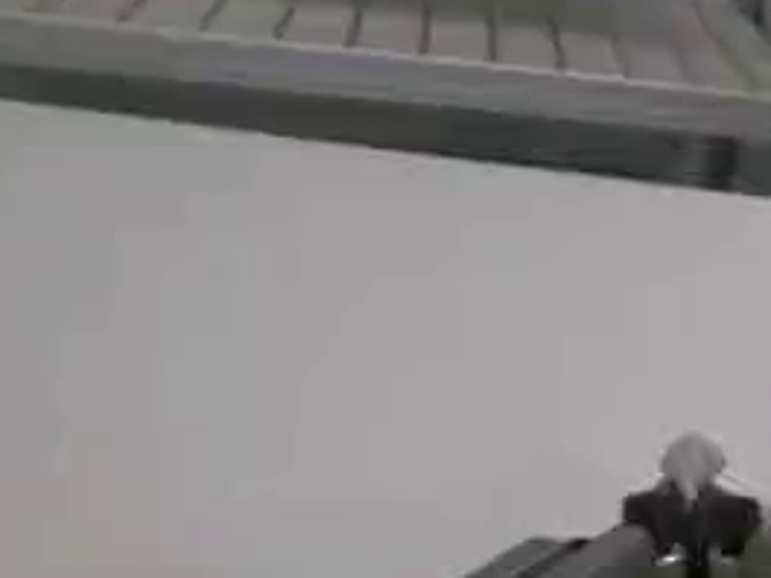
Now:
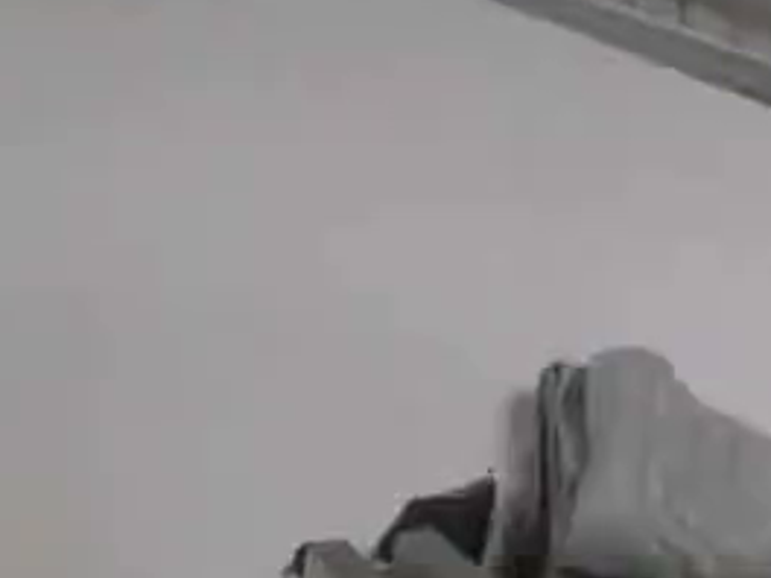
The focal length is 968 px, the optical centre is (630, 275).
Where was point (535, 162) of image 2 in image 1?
[373, 440]
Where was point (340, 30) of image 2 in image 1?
[63, 278]
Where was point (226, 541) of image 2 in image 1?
out of view
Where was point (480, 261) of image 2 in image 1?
out of view
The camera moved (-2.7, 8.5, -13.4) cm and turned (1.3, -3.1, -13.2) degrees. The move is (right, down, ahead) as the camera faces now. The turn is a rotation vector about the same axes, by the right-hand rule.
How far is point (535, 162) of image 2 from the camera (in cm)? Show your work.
In image 1: (373, 440)
Lens distortion: small
Corrected for the turn = (373, 440) rotated by (-1.3, 3.1, 13.2) degrees = (394, 404)
Disparity in y = 404 - 162 = 242 px
Pixels from centre = 404 - 275 = 129 px
Depth = (focal length * move down - pixels from centre * move ahead) / disparity = (968 * 8.5 - 129 * (-13.4)) / 242 = (8228 - (-1728.6)) / 242 = 9956.6 / 242 = 41.1 cm
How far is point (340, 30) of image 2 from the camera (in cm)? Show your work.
In image 1: (63, 278)
Lens distortion: small
Corrected for the turn = (63, 278) rotated by (-1.3, 3.1, 13.2) degrees = (143, 180)
Disparity in x = 143 - 340 = -197 px
Pixels from centre = 143 - 630 = -487 px
Depth = (focal length * move right - pixels from centre * move ahead) / disparity = (968 * (-2.7) - (-487) * (-13.4)) / (-197) = (-2613.6 - 6525.8) / (-197) = -9139.4 / (-197) = 46.4 cm
